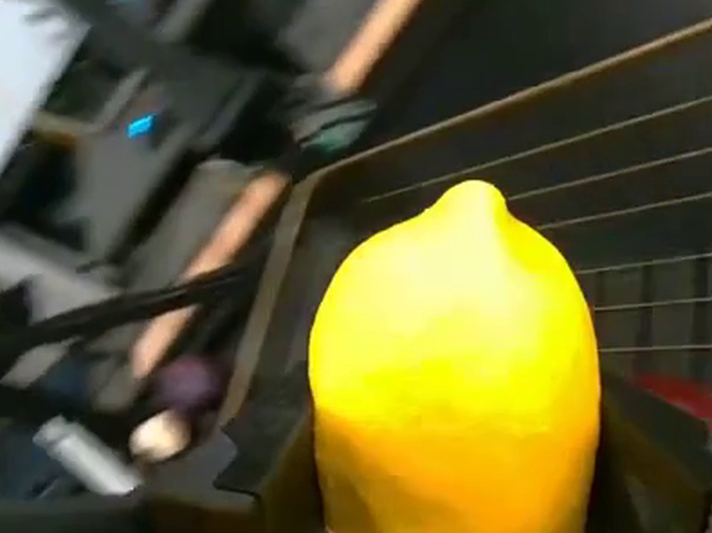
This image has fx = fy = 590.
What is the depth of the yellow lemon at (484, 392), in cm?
8.4
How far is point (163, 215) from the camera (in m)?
0.92
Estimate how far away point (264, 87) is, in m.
0.53
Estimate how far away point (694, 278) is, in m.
0.31
